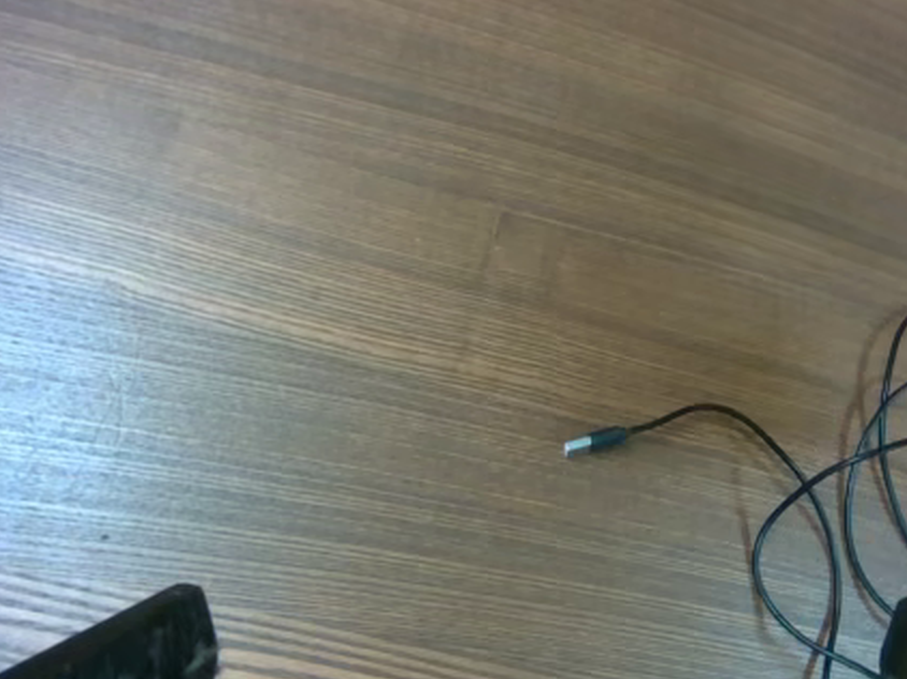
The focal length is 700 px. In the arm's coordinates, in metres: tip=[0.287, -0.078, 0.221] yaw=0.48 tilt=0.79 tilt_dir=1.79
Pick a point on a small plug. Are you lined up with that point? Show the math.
Small plug: at (607, 437)
Going straight down, the gripper lands at: (419, 607)
Gap right in the picture ~ 0.089 m
Gap up in the picture ~ 0.084 m
Picture right, in the arm's axes = (cos(yaw), sin(yaw)) = (cos(0.48), sin(0.48)) = (0.887, 0.462)
Picture up, in the arm's axes = (-sin(yaw), cos(yaw)) = (-0.462, 0.887)
Move = gap right * picture right + gap up * picture up = 0.089 * (0.887, 0.462) + 0.084 * (-0.462, 0.887) = (0.040, 0.116) m
Goal = tip + move = (0.287, -0.078) + (0.040, 0.116) = (0.327, 0.038) m
Length of the move = sqrt(0.040**2 + 0.116**2) = 0.123 m
Lined up (within 0.02 m)? 0.123 >= 0.02, so no
